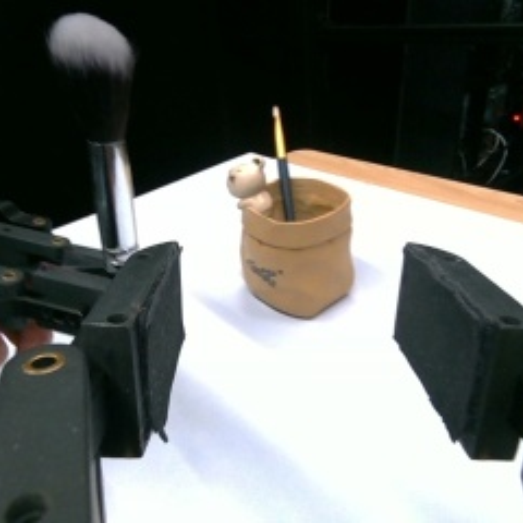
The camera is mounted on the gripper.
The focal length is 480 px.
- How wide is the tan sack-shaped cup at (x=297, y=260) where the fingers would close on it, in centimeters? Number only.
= 7.6
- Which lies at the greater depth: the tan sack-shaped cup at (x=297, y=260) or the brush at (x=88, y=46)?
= tan sack-shaped cup
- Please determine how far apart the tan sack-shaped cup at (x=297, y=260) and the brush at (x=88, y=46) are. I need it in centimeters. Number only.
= 20.2
